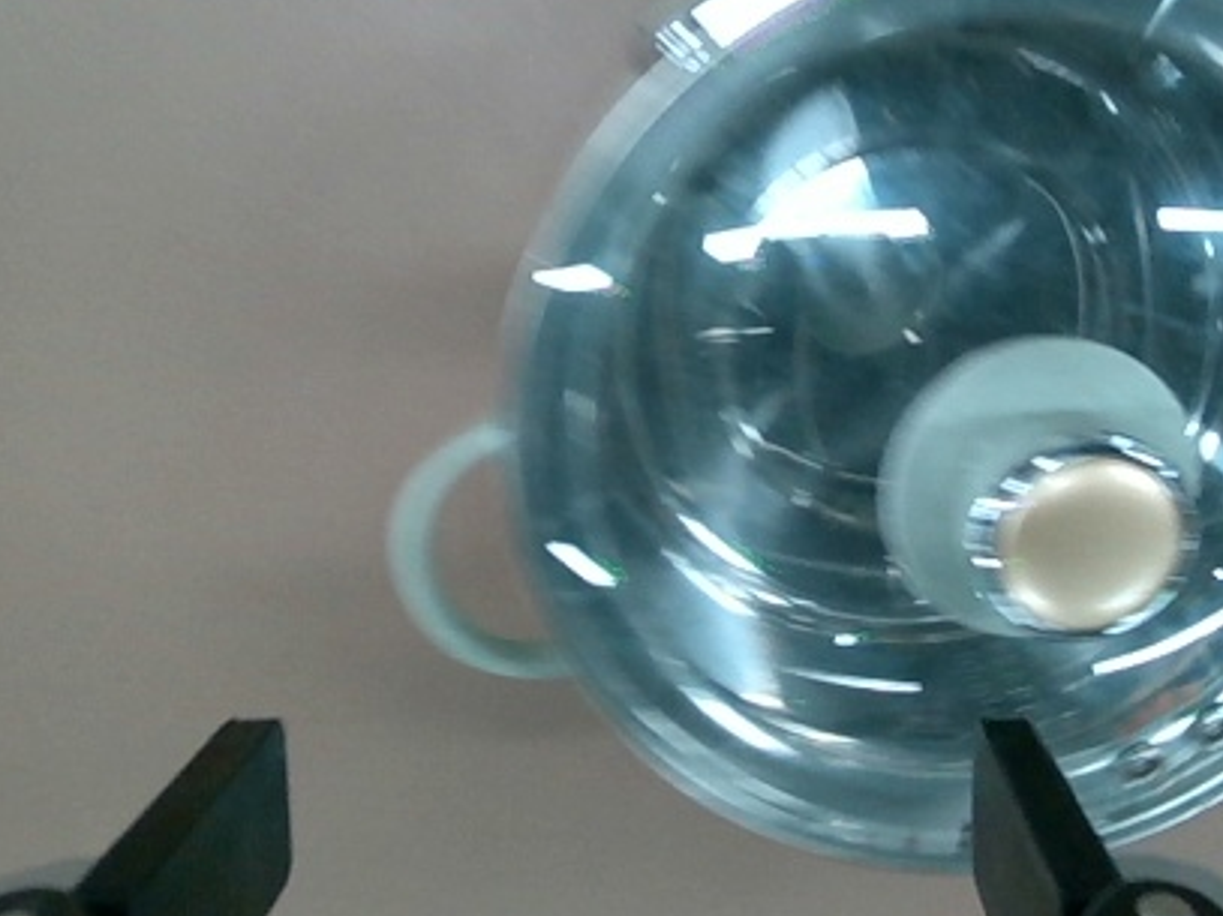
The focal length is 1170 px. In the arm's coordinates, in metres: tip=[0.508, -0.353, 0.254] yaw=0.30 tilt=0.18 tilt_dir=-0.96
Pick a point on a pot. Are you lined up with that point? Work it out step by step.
Pot: pixel (1014, 442)
Going straight down, the gripper lands at: (635, 293)
Error right in the picture ≈ 0.080 m
Error up in the picture ≈ 0.009 m, after correcting for the viewing angle (in raw pixels, the point is below the landing spot)
Picture right, in the arm's axes = (cos(yaw), sin(yaw)) = (cos(0.30), sin(0.30)) = (0.955, 0.296)
Picture up, in the arm's axes = (-sin(yaw), cos(yaw)) = (-0.296, 0.955)
Move = error right · picture right + error up · picture up = 0.080 · (0.955, 0.296) + 0.009 · (-0.296, 0.955) = (0.074, 0.032) m
Target = tip + move = (0.508, -0.353) + (0.074, 0.032) = (0.582, -0.321) m
Distance to move = √(0.074² + 0.032²) = 0.081 m
Lined up (within 0.02 m)? 0.081 ≥ 0.02, so no
